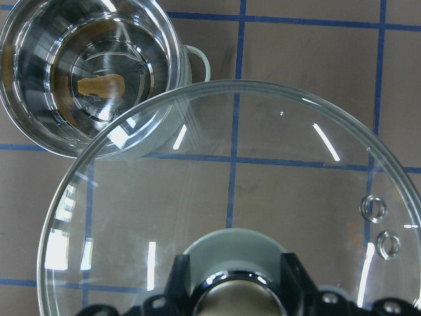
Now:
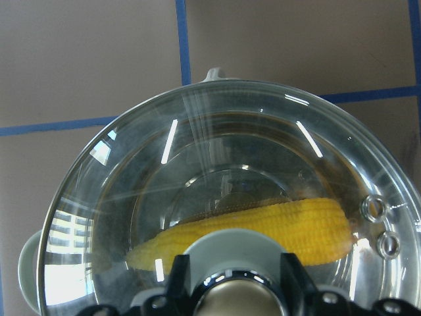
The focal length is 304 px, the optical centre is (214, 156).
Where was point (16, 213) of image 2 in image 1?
out of view
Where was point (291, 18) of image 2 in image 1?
out of view
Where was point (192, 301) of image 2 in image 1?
on the gripper
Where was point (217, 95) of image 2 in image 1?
out of view
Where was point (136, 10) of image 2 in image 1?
out of view
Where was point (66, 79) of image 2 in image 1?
out of view
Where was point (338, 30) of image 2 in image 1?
out of view
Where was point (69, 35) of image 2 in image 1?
out of view
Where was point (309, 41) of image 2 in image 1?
out of view
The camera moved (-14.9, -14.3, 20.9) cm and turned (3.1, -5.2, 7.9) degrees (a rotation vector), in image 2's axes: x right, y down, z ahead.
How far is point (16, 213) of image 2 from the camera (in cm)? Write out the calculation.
Same point in image 1: out of view, so can't triangulate
Depth by eye ~ 35.0 cm
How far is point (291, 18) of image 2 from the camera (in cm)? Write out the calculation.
Same point in image 1: out of view, so can't triangulate
Depth by eye ~ 32.1 cm
